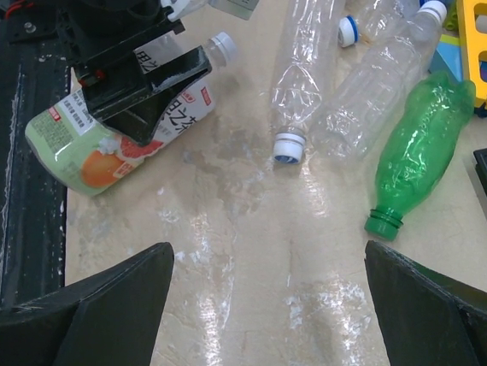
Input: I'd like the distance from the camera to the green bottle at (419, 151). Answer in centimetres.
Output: About 29.4cm.
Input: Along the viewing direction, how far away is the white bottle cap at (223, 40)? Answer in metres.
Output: That's 0.342m.
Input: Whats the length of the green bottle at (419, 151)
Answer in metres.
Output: Roughly 0.154m at its longest.
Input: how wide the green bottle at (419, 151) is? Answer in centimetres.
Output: Roughly 5.6cm.
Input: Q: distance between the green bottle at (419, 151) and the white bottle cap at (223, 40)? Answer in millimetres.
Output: About 222mm.
